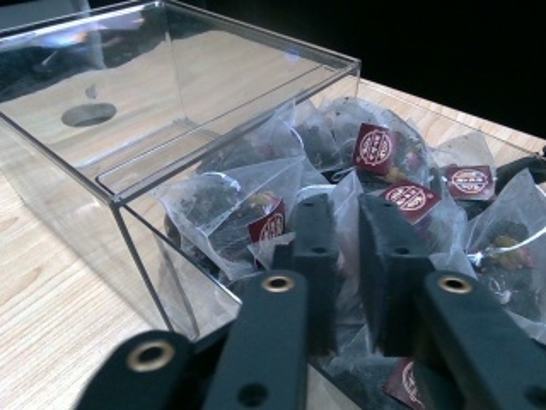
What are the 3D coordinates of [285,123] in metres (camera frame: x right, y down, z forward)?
(0.006, -0.036, 0.167)

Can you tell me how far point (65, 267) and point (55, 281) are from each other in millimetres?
10

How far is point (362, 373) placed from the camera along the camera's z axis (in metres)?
0.103

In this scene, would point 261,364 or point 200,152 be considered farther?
point 200,152

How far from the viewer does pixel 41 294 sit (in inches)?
9.19

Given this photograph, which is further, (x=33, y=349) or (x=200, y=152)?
(x=33, y=349)

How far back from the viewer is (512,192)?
0.437 ft

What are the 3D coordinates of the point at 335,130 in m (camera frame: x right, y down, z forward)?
(0.032, -0.037, 0.185)

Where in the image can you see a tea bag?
(347, 217)

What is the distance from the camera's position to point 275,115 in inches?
6.62

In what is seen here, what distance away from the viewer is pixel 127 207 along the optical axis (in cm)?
13.1

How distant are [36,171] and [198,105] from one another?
175mm

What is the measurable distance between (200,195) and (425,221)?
0.084 m

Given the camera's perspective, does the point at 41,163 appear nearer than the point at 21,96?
Yes

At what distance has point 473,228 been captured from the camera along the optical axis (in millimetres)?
136

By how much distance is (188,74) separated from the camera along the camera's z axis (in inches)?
12.64

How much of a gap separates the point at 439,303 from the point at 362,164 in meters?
0.112

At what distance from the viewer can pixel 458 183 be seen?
0.551ft
